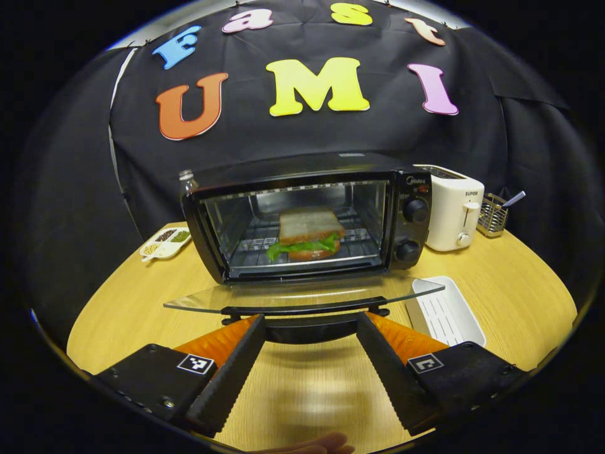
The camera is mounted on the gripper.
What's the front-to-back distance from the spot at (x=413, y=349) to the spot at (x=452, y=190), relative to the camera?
Roughly 18.4 centimeters
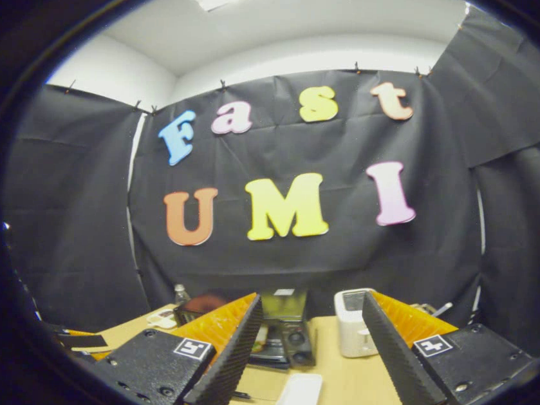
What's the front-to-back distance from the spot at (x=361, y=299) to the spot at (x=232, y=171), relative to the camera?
Roughly 51.0 centimeters
